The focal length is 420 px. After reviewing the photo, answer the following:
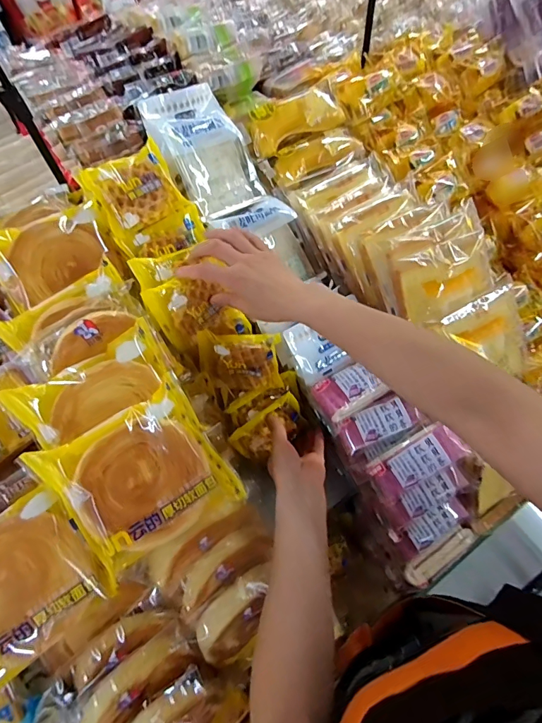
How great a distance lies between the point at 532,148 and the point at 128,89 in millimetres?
652

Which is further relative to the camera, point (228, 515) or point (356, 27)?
point (356, 27)

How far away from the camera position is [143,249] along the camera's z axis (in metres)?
0.538

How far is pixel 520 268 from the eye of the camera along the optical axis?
65.3 cm

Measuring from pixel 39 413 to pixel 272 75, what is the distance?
2.216 ft

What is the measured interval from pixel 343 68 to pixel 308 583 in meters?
0.747

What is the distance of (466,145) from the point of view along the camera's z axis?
63.7 cm

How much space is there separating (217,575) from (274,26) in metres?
0.899

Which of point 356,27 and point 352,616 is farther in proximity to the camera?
point 356,27

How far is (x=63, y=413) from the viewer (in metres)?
0.436

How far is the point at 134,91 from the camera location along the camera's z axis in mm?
652

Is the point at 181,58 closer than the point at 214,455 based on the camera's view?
No

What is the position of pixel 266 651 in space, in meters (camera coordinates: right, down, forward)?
(-0.004, 0.249, 0.357)

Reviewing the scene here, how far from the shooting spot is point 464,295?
52.7 cm

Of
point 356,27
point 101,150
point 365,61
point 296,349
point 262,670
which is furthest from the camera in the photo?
point 356,27

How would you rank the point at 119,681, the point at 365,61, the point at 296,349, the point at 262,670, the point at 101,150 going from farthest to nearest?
the point at 365,61, the point at 101,150, the point at 296,349, the point at 119,681, the point at 262,670

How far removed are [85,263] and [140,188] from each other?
11.8 centimetres

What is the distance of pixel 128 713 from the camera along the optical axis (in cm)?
40.6

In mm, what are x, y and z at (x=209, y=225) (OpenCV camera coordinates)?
(-83, -185, 564)

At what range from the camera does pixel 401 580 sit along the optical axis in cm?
59.7

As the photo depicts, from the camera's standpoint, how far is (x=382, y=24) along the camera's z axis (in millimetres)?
772

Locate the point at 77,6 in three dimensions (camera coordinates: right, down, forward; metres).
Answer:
(-0.931, -1.708, 1.995)

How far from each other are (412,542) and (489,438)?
288 mm
